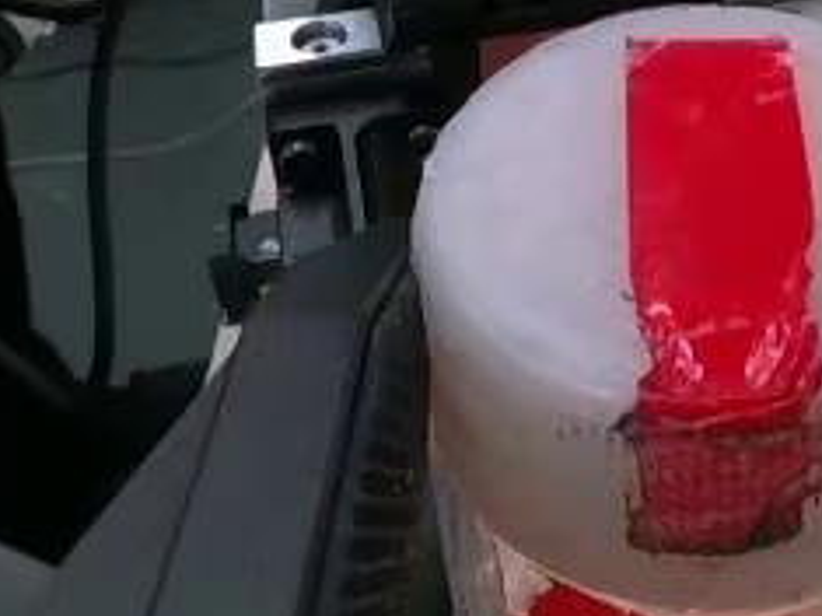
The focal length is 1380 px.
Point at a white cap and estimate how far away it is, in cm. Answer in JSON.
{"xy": [543, 351], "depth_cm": 8.0}
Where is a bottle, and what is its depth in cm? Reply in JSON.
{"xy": [704, 229], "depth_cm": 8.4}
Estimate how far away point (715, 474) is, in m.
0.079
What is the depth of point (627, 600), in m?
0.089
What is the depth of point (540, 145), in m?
0.090
